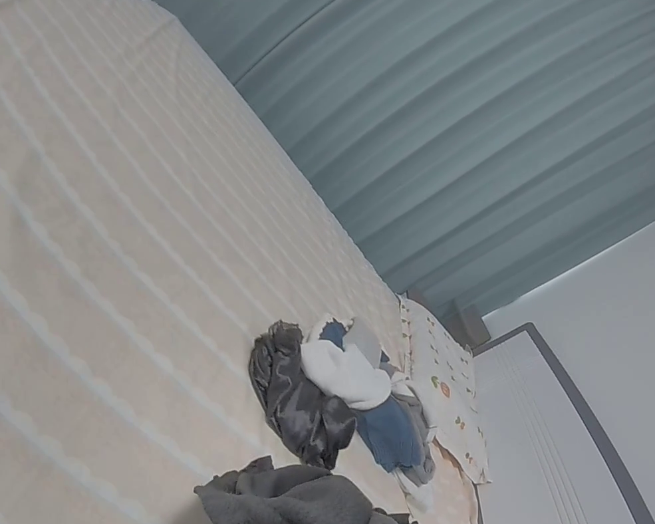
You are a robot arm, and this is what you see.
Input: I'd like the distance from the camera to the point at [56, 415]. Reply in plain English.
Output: Its depth is about 23.0 cm.
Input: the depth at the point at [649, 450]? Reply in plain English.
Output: Depth: 58.8 cm.
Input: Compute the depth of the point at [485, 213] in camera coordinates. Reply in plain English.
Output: Roughly 162.0 cm.
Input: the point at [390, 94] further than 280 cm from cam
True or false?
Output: false
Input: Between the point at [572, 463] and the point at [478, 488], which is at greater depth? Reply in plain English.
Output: I'd go with the point at [478, 488].
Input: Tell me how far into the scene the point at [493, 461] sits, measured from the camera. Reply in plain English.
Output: Estimated at 89.8 cm.
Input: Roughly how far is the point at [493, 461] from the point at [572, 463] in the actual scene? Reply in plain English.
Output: It's about 26.0 cm.
